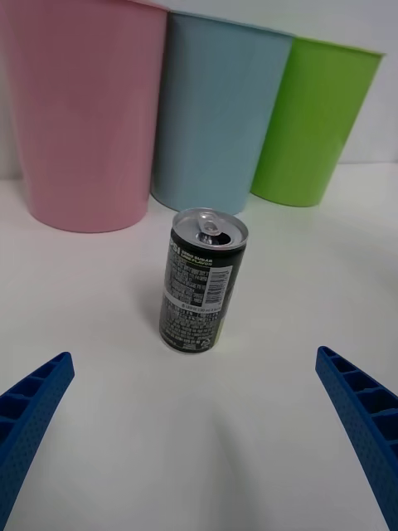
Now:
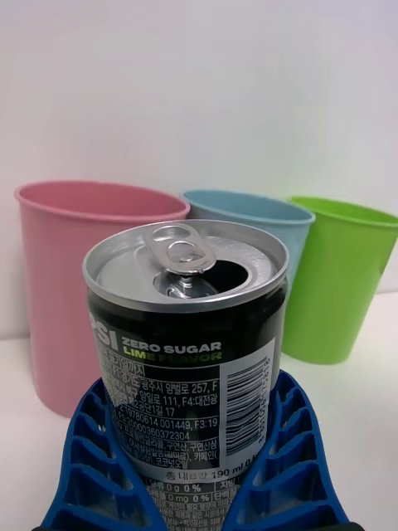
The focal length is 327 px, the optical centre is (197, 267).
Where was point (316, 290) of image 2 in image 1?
[293, 128]
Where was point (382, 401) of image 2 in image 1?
[343, 232]
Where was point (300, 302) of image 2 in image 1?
[277, 143]
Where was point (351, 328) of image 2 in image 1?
[322, 170]
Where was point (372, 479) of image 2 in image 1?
[327, 272]
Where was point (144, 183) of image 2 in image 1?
hidden
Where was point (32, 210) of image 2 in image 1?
out of view
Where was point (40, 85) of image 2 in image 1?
out of view
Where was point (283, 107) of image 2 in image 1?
out of view
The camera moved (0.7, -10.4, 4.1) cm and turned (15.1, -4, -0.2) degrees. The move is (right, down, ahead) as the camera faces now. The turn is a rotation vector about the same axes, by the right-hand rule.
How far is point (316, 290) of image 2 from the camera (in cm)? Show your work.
Same point in image 1: (293, 128)
Lens distortion: small
Corrected for the turn = (293, 128) rotated by (-15.1, 4, 0.2) degrees = (311, 220)
Shift in y = 220 - 290 = -70 px
Pixels from centre = 220 - 267 = -47 px
Depth = (focal length * move down - pixels from centre * move ahead) / shift = (327 * (-10.4) - (-47) * 4.1) / (-70) = (-3400.8 - (-192.7)) / (-70) = -3208.1 / (-70) = 45.8 cm
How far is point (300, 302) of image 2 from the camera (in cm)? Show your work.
Same point in image 1: (277, 143)
Lens distortion: small
Corrected for the turn = (277, 143) rotated by (-15.1, 4, 0.2) degrees = (296, 233)
Shift in y = 233 - 302 = -69 px
Pixels from centre = 233 - 267 = -34 px
Depth = (focal length * move down - pixels from centre * move ahead) / shift = (327 * (-10.4) - (-34) * 4.1) / (-69) = (-3400.8 - (-139.4)) / (-69) = -3261.4 / (-69) = 47.3 cm
